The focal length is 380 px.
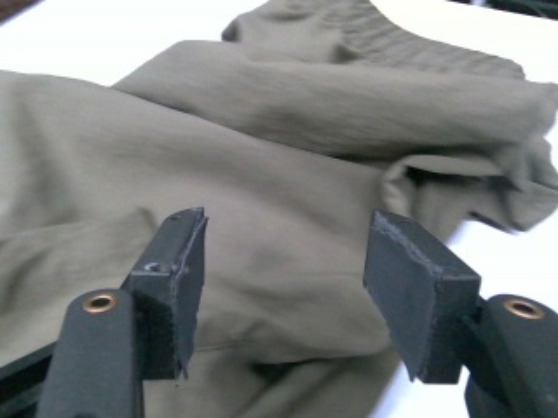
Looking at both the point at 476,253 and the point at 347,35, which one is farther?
the point at 347,35

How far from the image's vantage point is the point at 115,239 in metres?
0.169

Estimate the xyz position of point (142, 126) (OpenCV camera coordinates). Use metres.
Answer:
(-0.068, -0.041, 0.183)

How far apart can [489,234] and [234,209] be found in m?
0.120

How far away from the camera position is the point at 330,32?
0.224 metres

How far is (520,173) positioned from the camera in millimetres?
169

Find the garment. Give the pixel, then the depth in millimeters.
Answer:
(142, 157), 183 millimeters

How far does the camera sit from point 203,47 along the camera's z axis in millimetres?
179

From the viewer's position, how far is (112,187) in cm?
18.2

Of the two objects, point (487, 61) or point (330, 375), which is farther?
point (487, 61)

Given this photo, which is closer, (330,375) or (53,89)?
(330,375)

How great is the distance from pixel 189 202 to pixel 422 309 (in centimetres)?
12.6

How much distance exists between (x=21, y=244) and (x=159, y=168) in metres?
0.070

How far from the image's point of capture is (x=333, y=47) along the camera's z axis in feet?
0.708

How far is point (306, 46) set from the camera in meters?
0.215

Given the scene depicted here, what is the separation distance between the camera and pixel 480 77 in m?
0.156

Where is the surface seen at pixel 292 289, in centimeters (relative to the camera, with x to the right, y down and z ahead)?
(0.5, 3.4, 16.1)

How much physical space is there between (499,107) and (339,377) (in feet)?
0.397
